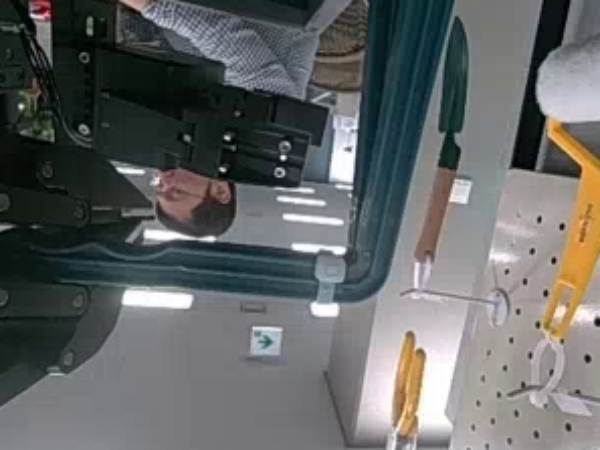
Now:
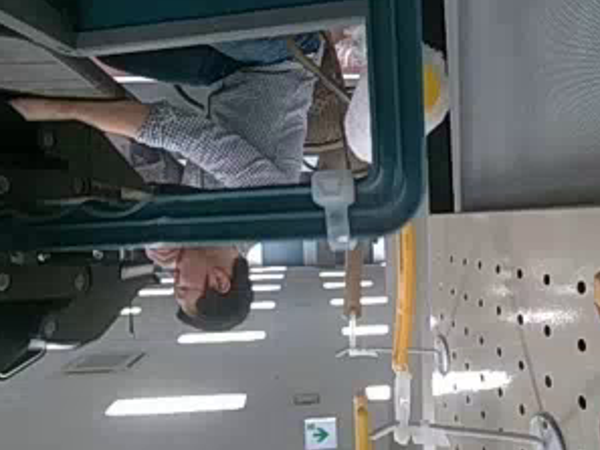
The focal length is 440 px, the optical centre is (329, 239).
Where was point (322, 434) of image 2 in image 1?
[267, 342]
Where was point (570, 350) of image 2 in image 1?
out of view
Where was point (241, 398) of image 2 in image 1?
[188, 299]
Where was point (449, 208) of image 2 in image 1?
[530, 165]
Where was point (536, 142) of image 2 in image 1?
out of view
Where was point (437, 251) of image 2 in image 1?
[516, 207]
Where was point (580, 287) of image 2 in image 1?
out of view
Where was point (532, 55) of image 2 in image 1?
out of view
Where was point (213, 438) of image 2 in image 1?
[158, 334]
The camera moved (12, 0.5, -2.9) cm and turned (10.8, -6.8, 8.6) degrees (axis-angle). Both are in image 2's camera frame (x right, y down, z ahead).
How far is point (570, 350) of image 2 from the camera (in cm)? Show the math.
Match in image 1: out of view, so can't triangulate
Depth ≈ 22.4 cm
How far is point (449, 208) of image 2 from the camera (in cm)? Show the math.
Match in image 1: (530, 165)
Lens distortion: small
Without the rotation = (530, 165) rotated by (-10.8, 6.8, -8.6) degrees = (584, 212)
Parallax in x = 584 - 449 = 135 px
Pixels from centre = 584 - 329 = 255 px
Depth = (focal length * move right - pixels from centre * move ahead) / parallax = (440 * 12 - 255 * (-2.9)) / 135 = (5280 - (-739.5)) / 135 = 6019.5 / 135 = 44.6 cm
